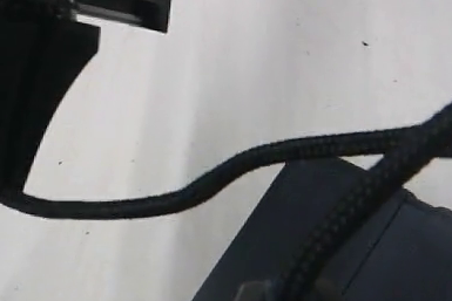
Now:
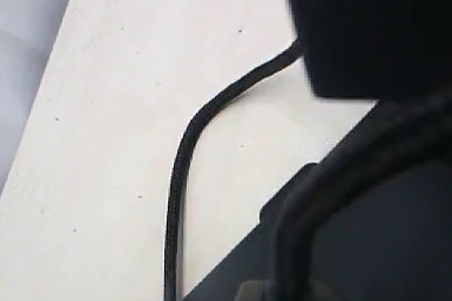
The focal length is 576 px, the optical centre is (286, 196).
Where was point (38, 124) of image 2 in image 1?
out of view
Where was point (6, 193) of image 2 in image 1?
out of view
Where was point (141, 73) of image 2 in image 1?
out of view
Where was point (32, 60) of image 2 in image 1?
out of view
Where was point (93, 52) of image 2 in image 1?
out of view
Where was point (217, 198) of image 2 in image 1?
out of view
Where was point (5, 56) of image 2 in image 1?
out of view
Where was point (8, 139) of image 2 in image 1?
out of view
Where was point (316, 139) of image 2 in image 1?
out of view
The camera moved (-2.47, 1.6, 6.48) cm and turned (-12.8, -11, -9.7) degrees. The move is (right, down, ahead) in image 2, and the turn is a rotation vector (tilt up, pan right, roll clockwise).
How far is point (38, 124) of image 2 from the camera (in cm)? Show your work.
In image 1: out of view, so can't triangulate
Depth ~ 39.2 cm
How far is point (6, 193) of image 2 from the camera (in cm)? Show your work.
In image 1: out of view, so can't triangulate
Depth ~ 38.5 cm
